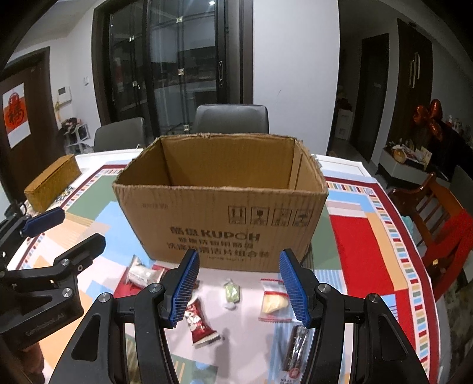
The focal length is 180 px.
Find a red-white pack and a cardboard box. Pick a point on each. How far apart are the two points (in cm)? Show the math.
Red-white pack: pixel (275, 305), depth ≈ 20.1 cm
Cardboard box: pixel (239, 199), depth ≈ 15.9 cm
Difference in the image plane ≈ 14.0 cm
Depth difference = 20.1 − 15.9 = 4.2 cm
Distance = √(difference in the image plane² + depth difference²) = √(14.0² + 4.2²) = 14.6 cm
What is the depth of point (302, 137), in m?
1.228
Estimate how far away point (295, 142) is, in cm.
25.7
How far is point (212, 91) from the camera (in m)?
1.220
